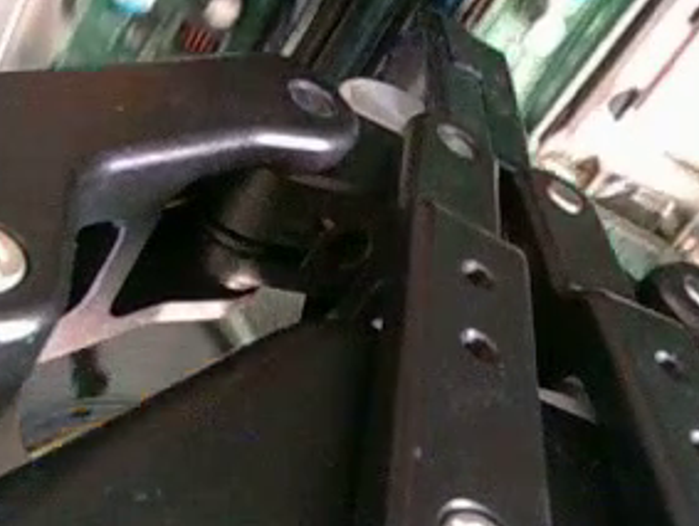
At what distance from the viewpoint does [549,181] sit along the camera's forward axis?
0.440 ft

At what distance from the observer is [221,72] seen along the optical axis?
113 mm

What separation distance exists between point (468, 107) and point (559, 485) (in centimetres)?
6.8

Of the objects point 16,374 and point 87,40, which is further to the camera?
point 87,40

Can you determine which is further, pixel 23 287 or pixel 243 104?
pixel 243 104

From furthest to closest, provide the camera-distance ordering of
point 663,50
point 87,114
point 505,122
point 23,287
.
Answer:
point 663,50 → point 505,122 → point 87,114 → point 23,287

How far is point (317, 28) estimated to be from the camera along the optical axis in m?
0.182

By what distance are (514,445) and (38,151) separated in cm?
4.8

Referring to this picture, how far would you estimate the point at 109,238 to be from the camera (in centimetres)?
10.1

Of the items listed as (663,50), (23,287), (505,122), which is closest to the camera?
(23,287)

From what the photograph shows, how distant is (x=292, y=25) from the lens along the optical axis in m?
0.170

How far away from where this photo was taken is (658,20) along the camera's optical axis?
0.181m

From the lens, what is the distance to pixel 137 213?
101 mm

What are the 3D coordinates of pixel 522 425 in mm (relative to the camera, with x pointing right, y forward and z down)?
(14, 81, 13)

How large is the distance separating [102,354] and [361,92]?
0.146 m

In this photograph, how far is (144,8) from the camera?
0.599 ft

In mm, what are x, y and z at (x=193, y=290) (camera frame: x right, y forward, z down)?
(-18, 113, 3)

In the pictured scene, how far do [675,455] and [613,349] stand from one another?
0.014 meters

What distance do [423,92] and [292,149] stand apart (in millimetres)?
37

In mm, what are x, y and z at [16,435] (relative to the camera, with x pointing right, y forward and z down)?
(-25, 77, 13)

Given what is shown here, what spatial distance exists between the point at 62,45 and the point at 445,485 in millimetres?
154

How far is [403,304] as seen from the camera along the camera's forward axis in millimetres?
88
